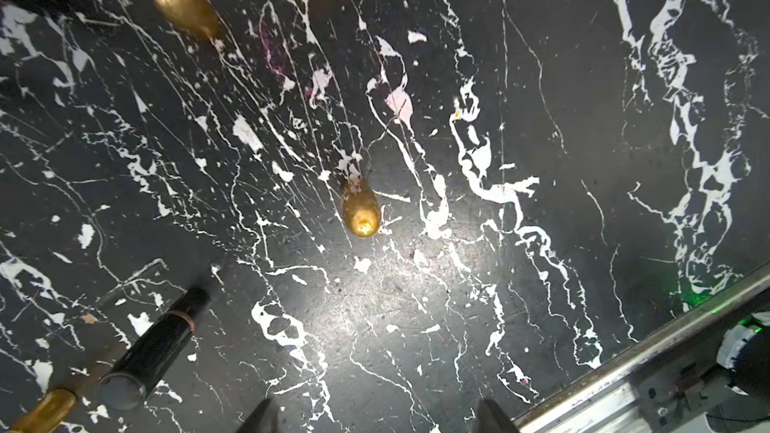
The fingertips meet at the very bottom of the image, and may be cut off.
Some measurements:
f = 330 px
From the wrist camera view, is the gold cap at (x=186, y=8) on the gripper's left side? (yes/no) yes
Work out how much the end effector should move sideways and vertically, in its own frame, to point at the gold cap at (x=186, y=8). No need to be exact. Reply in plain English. To line the gripper up with the gold cap at (x=186, y=8) in its own frame, it should move 9 centimetres to the left and 11 centimetres up.
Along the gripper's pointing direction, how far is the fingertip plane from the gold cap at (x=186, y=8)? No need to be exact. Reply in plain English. The approach depth from the fingertips to the gold cap at (x=186, y=8) is about 11 centimetres.
